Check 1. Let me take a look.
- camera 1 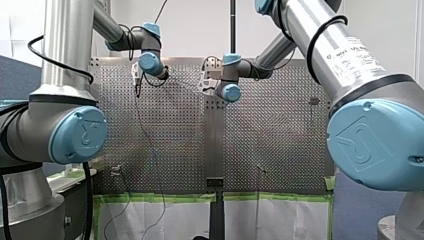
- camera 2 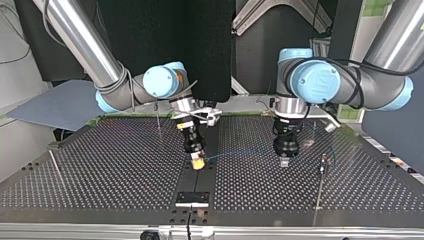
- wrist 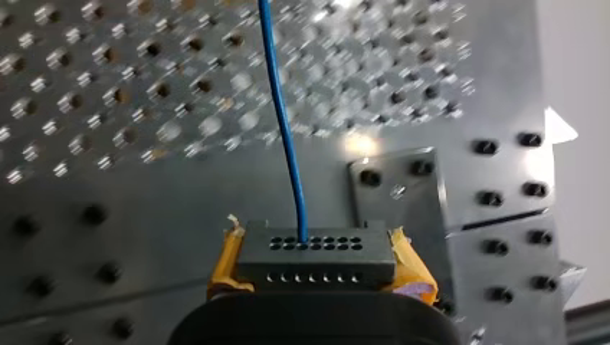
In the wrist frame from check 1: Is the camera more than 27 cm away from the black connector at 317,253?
No
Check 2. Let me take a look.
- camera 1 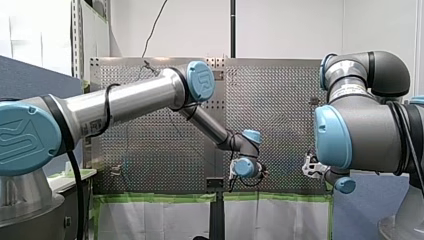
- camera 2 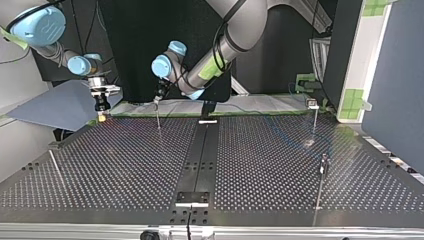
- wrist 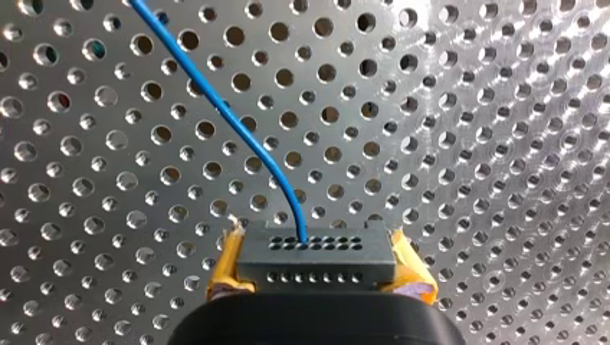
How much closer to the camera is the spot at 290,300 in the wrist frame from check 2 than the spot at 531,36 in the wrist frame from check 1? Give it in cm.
16.5 cm
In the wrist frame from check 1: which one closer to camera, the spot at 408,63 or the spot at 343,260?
The spot at 343,260
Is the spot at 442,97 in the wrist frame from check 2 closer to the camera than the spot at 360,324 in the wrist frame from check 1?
No
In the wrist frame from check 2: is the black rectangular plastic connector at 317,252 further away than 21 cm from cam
No
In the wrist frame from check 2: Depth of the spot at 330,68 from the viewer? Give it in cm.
20.8 cm
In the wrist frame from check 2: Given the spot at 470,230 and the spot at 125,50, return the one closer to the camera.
The spot at 125,50
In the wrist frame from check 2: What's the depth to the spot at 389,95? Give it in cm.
21.3 cm
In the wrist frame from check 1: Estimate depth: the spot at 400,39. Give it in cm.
23.1 cm
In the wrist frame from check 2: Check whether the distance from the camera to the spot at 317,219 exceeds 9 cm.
Yes
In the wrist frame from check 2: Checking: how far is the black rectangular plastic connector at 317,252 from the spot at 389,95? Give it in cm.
12.1 cm
